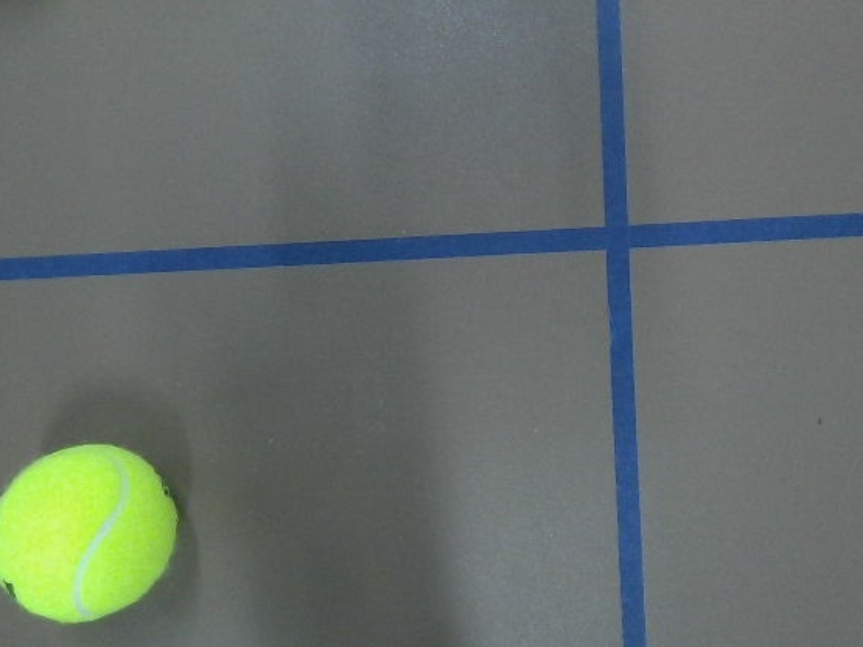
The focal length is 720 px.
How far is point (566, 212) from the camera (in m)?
0.318
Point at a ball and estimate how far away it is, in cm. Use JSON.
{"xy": [83, 534], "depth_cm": 26.5}
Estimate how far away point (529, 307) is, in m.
0.320
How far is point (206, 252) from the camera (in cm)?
32.5
